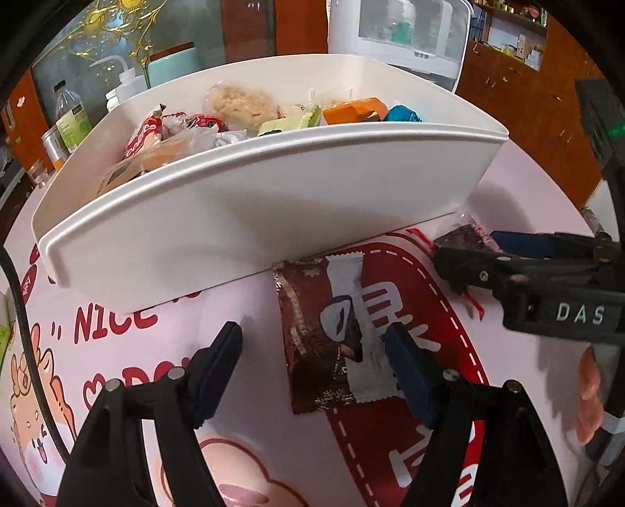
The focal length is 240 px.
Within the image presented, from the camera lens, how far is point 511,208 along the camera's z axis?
0.627 feet

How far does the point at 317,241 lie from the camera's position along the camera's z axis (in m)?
0.137

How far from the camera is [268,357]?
118 mm

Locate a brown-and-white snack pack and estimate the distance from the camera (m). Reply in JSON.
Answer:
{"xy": [313, 374], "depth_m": 0.104}

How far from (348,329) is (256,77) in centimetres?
28.9

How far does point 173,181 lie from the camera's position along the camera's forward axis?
0.068m

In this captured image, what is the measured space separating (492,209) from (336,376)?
219 millimetres

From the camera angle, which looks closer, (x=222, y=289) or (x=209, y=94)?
(x=222, y=289)

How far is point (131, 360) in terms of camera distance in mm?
109

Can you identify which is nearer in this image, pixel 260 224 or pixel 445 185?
pixel 260 224

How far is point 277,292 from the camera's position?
0.417 feet

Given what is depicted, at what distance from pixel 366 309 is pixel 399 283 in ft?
0.120

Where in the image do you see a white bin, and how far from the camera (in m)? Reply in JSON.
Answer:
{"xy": [274, 218], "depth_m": 0.106}

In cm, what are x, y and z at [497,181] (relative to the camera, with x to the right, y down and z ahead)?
(22.9, -10.1, 21.7)

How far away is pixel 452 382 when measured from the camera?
0.065m

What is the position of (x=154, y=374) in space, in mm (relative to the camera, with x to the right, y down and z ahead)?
(-91, 64, 107)

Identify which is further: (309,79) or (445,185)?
(309,79)

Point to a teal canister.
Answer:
[172,66]

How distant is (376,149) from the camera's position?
0.090 meters

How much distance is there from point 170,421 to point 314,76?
347mm
